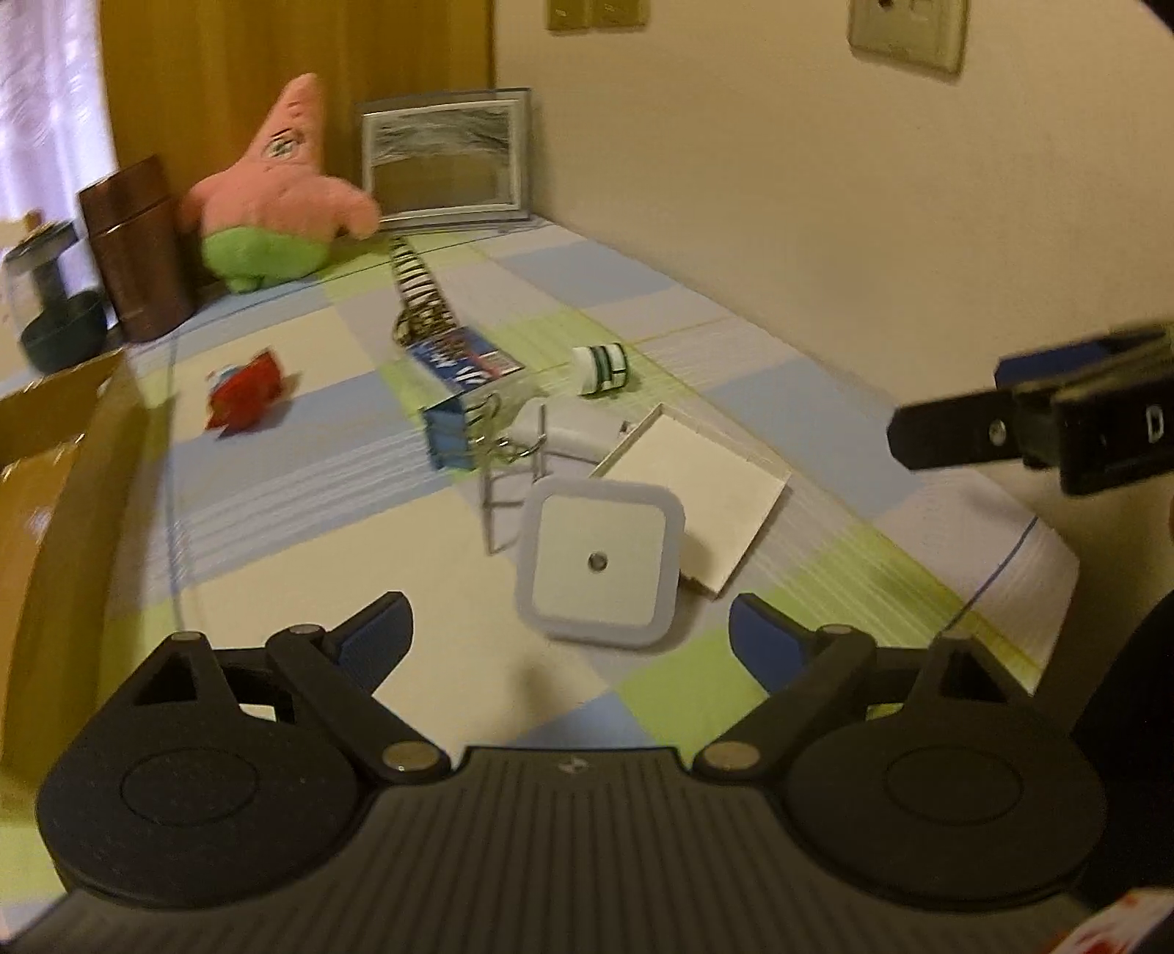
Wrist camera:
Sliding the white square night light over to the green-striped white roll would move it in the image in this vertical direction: up.
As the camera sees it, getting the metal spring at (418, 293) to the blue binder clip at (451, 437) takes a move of 38 mm to the right, 100 mm down and 55 mm back.
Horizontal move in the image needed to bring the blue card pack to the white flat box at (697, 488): right.
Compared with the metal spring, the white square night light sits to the right in the photo.
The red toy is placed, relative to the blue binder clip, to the left in this shot.
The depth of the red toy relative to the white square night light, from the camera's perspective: farther.
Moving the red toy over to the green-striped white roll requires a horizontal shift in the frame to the right.
